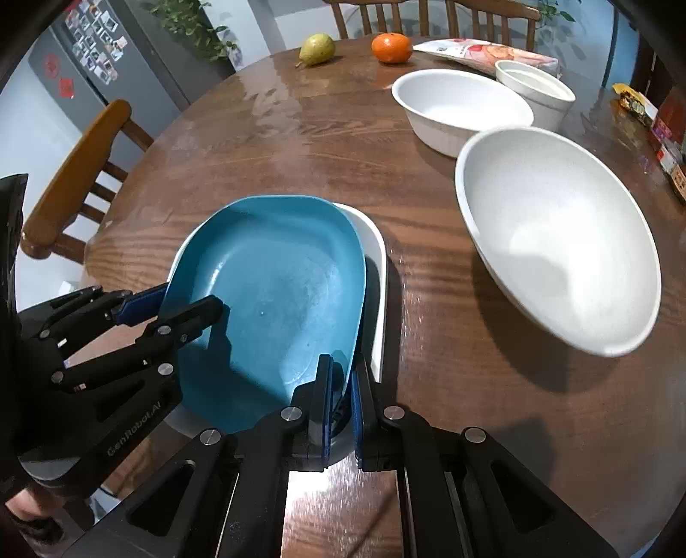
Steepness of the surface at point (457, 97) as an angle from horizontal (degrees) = 66
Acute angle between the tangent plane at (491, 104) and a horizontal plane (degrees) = 66
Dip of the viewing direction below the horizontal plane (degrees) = 63
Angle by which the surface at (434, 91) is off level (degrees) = 67
